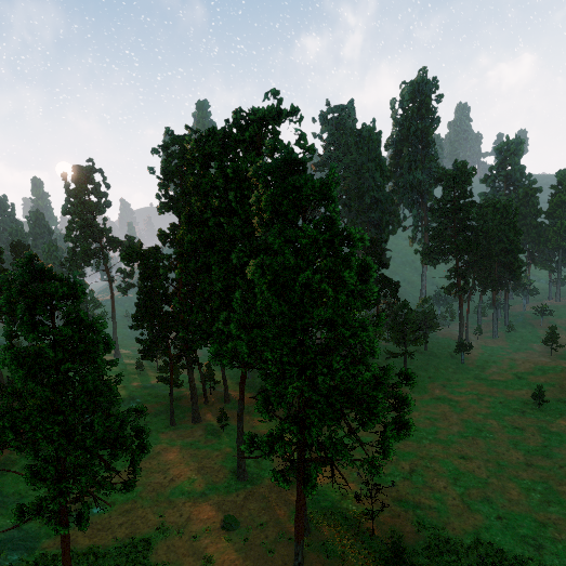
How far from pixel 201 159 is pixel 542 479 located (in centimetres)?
4637

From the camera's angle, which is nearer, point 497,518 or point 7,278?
point 7,278

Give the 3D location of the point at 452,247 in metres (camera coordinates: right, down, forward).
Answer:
(31.51, -6.45, 68.31)

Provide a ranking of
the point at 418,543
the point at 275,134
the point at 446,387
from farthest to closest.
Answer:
the point at 446,387 → the point at 418,543 → the point at 275,134

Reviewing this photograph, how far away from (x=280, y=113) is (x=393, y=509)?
3638 cm

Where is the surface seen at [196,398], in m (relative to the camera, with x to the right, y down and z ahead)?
(-13.23, 17.56, 50.39)

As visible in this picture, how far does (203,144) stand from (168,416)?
4115 centimetres

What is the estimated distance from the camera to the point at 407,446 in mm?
43613

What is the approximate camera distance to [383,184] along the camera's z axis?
7921 cm

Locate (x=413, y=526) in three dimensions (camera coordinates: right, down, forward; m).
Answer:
(11.74, 22.06, 30.74)

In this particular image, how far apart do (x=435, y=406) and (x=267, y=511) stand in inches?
1329

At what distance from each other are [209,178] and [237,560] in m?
32.6

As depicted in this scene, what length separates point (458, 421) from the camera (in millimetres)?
50209

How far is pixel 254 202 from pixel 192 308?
724 inches

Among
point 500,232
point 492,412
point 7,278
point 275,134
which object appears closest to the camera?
point 7,278

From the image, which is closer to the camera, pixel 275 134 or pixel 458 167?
pixel 275 134

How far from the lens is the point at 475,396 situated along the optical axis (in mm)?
57001

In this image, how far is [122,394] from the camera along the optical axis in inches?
2206

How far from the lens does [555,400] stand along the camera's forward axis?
5410 centimetres

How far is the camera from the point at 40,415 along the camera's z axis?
49.0 feet

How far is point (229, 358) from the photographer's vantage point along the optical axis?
1861 cm

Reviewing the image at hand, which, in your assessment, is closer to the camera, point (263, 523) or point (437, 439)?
point (263, 523)

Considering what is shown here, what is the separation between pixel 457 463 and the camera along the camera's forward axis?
39.9 m
